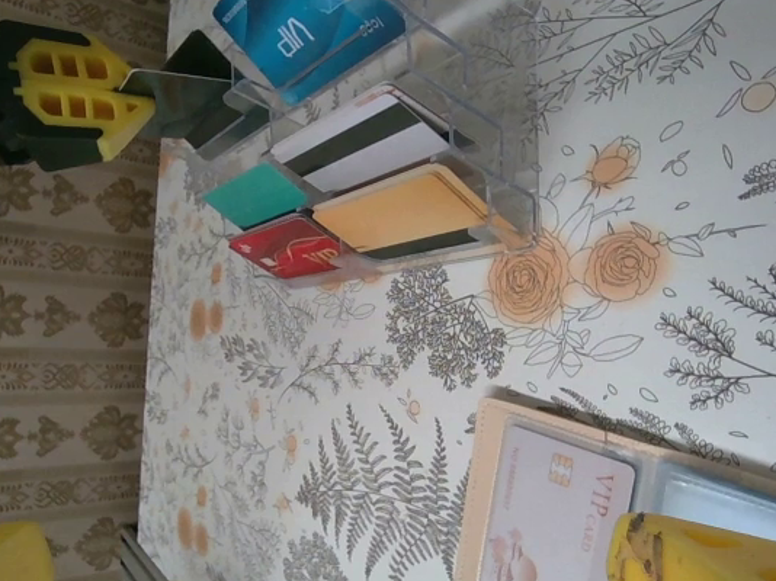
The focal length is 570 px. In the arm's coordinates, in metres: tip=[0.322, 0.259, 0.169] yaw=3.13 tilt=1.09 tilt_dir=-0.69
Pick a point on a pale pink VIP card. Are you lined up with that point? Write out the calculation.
Pale pink VIP card: pixel (547, 541)
Where the gripper would land, going straight down: (723, 477)
Error right in the picture ~ -0.064 m
Error up in the picture ~ -0.029 m
Picture right, in the arm's axes = (cos(yaw), sin(yaw)) = (cos(3.13), sin(3.13)) = (-1.000, 0.012)
Picture up, in the arm's axes = (-sin(yaw), cos(yaw)) = (-0.012, -1.000)
Move = error right * picture right + error up * picture up = -0.064 * (-1.000, 0.012) + (-0.029) * (-0.012, -1.000) = (0.064, 0.028) m
New position = tip + move = (0.322, 0.259) + (0.064, 0.028) = (0.386, 0.287) m
Distance to move = sqrt(0.064**2 + 0.028**2) = 0.070 m
Lined up (within 0.02 m)? 0.070 >= 0.02, so no
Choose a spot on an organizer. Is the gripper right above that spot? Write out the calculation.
Organizer: pixel (493, 199)
Where the gripper would land, going straight down: (723, 477)
Error right in the picture ~ -0.059 m
Error up in the picture ~ 0.105 m
Picture right, in the arm's axes = (cos(yaw), sin(yaw)) = (cos(3.13), sin(3.13)) = (-1.000, 0.012)
Picture up, in the arm's axes = (-sin(yaw), cos(yaw)) = (-0.012, -1.000)
Move = error right * picture right + error up * picture up = -0.059 * (-1.000, 0.012) + 0.105 * (-0.012, -1.000) = (0.058, -0.106) m
New position = tip + move = (0.322, 0.259) + (0.058, -0.106) = (0.380, 0.153) m
Distance to move = sqrt(0.058**2 + (-0.106)**2) = 0.121 m
Lined up (within 0.02 m)? 0.121 >= 0.02, so no
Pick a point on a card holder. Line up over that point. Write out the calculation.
Card holder: pixel (486, 461)
Where the gripper would land, going straight down: (723, 477)
Error right in the picture ~ -0.092 m
Error up in the picture ~ 0.001 m
Picture right, in the arm's axes = (cos(yaw), sin(yaw)) = (cos(3.13), sin(3.13)) = (-1.000, 0.012)
Picture up, in the arm's axes = (-sin(yaw), cos(yaw)) = (-0.012, -1.000)
Move = error right * picture right + error up * picture up = -0.092 * (-1.000, 0.012) + 0.001 * (-0.012, -1.000) = (0.092, -0.002) m
New position = tip + move = (0.322, 0.259) + (0.092, -0.002) = (0.414, 0.257) m
Distance to move = sqrt(0.092**2 + (-0.002)**2) = 0.092 m
Lined up to begin with (within 0.02 m)? 0.092 >= 0.02, so no
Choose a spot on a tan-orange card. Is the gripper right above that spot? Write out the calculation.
Tan-orange card: pixel (413, 211)
Where the gripper would land, going straight down: (723, 477)
Error right in the picture ~ -0.092 m
Error up in the picture ~ 0.108 m
Picture right, in the arm's axes = (cos(yaw), sin(yaw)) = (cos(3.13), sin(3.13)) = (-1.000, 0.012)
Picture up, in the arm's axes = (-sin(yaw), cos(yaw)) = (-0.012, -1.000)
Move = error right * picture right + error up * picture up = -0.092 * (-1.000, 0.012) + 0.108 * (-0.012, -1.000) = (0.091, -0.109) m
New position = tip + move = (0.322, 0.259) + (0.091, -0.109) = (0.413, 0.150) m
Distance to move = sqrt(0.091**2 + (-0.109)**2) = 0.142 m
Lined up (within 0.02 m)? 0.142 >= 0.02, so no
